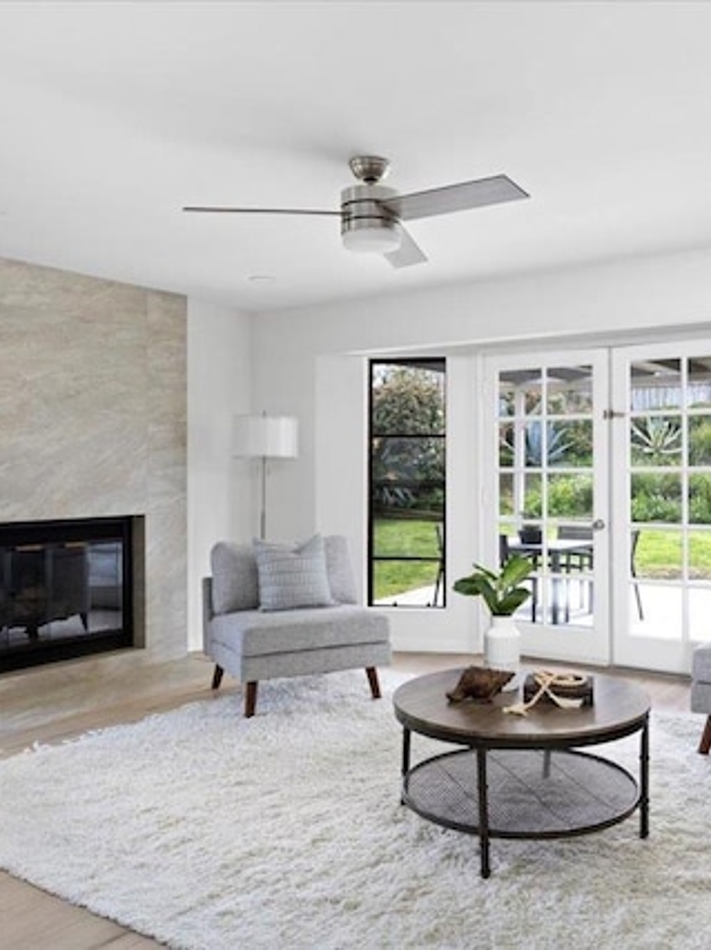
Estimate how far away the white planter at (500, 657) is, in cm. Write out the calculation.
Edges: (506, 617), (504, 689)
True size ≈ 29.2 cm
Apparent size = sqrt((506 - 504)^2 + (689 - 617)^2) = 72 px
Focal length ≈ 870 px
Depth = focal length * true size / apparent size = 870 * 29.2 / 72 = 352.8 cm
